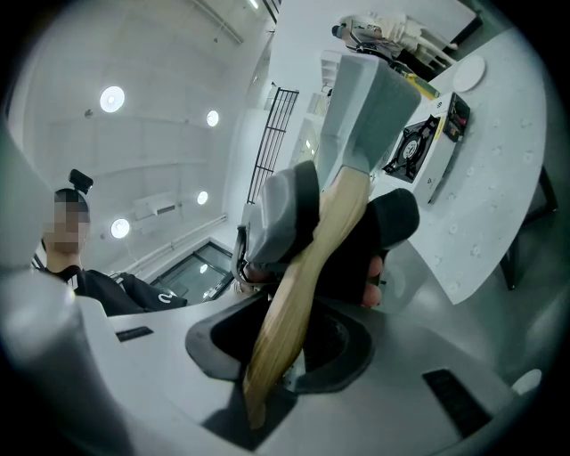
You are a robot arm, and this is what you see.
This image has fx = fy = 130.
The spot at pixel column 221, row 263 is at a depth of 17.0 feet.
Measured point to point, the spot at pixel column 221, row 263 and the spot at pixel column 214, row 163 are 14.1 feet apart.
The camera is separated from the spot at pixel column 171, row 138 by 10.3 feet.
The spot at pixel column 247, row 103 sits 15.0 feet from the camera.
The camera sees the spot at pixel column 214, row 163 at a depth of 17.0 feet.
